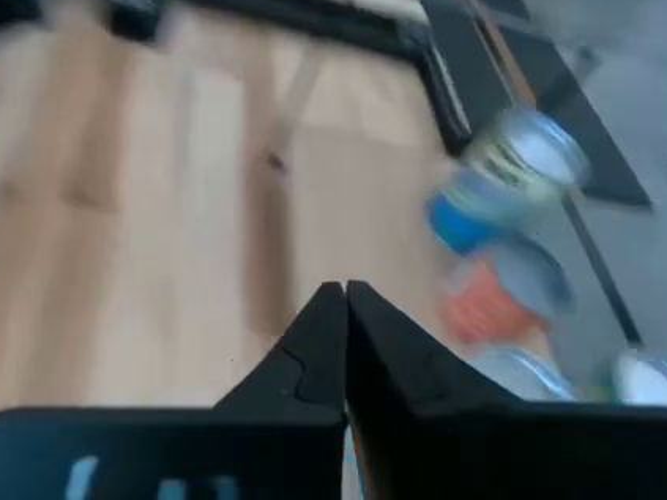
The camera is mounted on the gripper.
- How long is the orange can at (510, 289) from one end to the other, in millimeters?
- Around 85 millimeters.
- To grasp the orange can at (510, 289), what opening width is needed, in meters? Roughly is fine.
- Around 0.06 meters.
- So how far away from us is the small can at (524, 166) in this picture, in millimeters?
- Around 333 millimeters.
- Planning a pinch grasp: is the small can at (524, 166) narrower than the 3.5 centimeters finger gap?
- No.
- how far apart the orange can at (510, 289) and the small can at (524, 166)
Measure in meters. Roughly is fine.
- Around 0.08 meters.
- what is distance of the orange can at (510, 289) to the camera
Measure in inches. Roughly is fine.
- Around 12 inches.
